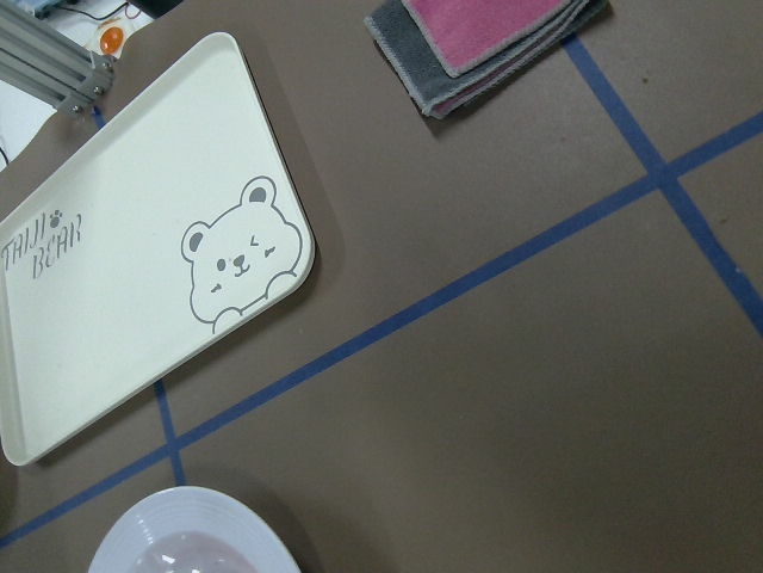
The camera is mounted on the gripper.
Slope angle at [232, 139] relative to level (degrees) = 3
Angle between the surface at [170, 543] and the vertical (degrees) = 72
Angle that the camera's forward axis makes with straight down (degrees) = 29
